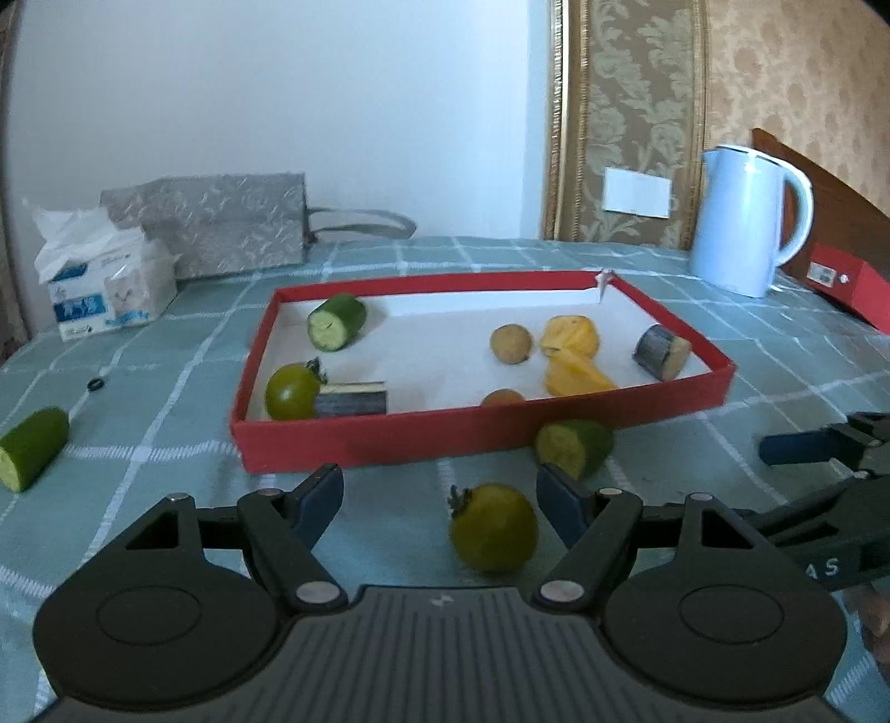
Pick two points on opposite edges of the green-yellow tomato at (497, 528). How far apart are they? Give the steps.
Physical size ≈ 3.2 cm
Endpoints: (449, 532), (538, 526)
Apparent size = sqrt((538 - 449)^2 + (532 - 526)^2) = 89 px
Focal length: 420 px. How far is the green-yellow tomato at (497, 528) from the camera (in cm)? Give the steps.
Depth = focal length * physical size / apparent size = 420 * 3.2 / 89 = 15.1 cm
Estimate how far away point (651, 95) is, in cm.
63.4
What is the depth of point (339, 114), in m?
0.65
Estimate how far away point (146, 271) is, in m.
0.33
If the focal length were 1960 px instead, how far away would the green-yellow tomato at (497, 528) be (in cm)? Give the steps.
Depth = focal length * physical size / apparent size = 1960 * 3.2 / 89 = 70.5 cm
